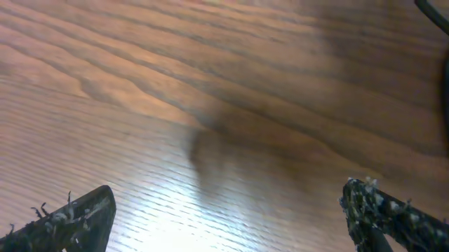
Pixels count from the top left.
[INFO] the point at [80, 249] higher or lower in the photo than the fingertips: Lower
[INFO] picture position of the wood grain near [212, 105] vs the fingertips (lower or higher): Higher
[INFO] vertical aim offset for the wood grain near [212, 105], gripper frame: Up: 2.0 centimetres
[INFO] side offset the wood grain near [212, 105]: Left: 0.7 centimetres
